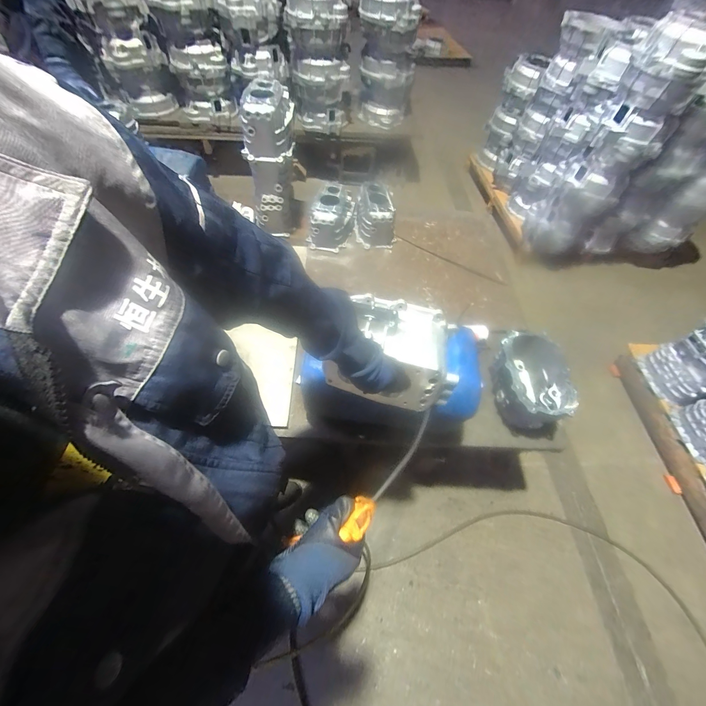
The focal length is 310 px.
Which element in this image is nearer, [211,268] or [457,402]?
[211,268]

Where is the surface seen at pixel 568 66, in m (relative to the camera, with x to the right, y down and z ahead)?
(1.251, -1.663, 1.779)

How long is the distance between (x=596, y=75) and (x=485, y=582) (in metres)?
2.507

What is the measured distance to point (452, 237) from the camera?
1539mm

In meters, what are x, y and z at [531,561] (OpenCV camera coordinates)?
(0.718, 0.837, 1.231)

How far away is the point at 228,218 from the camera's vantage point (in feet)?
0.968

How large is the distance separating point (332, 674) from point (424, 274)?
1527mm

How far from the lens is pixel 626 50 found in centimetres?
142.5

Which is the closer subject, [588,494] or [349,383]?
[349,383]

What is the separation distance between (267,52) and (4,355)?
2502 millimetres

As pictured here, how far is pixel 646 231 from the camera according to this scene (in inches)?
78.72

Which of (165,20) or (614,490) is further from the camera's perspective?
(165,20)

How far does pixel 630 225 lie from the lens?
78.84 inches

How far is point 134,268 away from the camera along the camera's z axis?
187 mm

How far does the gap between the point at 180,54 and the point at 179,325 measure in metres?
2.548

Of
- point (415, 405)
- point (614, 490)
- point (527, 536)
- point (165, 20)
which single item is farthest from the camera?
point (165, 20)

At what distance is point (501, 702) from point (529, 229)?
106.93 inches

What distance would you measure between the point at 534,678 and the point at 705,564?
35.85 inches

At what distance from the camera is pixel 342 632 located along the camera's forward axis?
1081 mm

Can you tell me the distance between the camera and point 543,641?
1.098 metres

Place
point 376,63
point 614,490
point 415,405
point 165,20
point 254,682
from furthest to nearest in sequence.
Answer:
point 376,63 → point 165,20 → point 614,490 → point 254,682 → point 415,405

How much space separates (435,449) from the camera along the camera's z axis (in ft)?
3.237

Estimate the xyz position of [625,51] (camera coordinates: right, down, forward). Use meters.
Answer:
(1.268, -1.404, 1.426)
